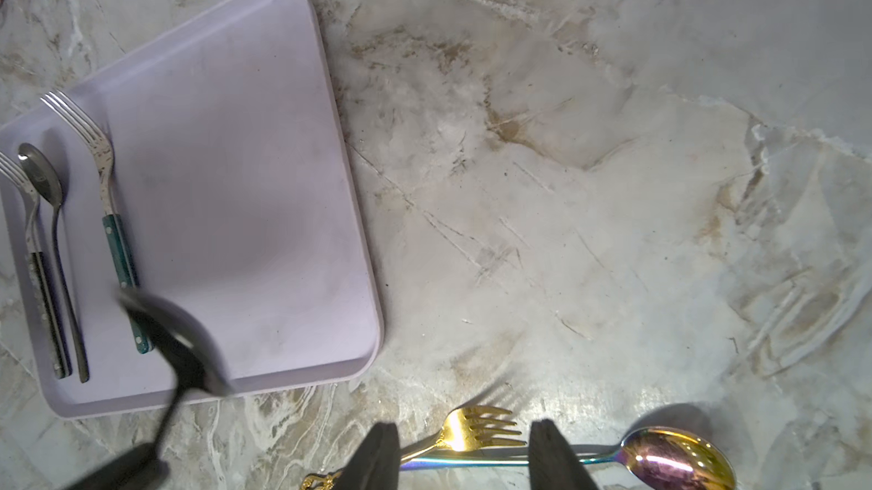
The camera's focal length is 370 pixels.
After a vertical cut through the gripper's center, which piece, right or left, should I keep to get rid of the teal handle seen at (114, 225)?
Right.
If a horizontal line sweeps down the photo from its top edge, which would it touch first, the teal handle seen at (114, 225) or the gold fork seen at (474, 425)?
The teal handle.
Making a two-panel strip of the iridescent spoon seen at (673, 459) and the teal handle seen at (114, 225) arranged as they are in the photo, which panel goes on the right, the iridescent spoon seen at (673, 459) or the teal handle seen at (114, 225)?
The iridescent spoon.
If I drag the iridescent spoon seen at (673, 459) straight toward the gold fork seen at (474, 425), which way does it move in the image, left or right?
Left.
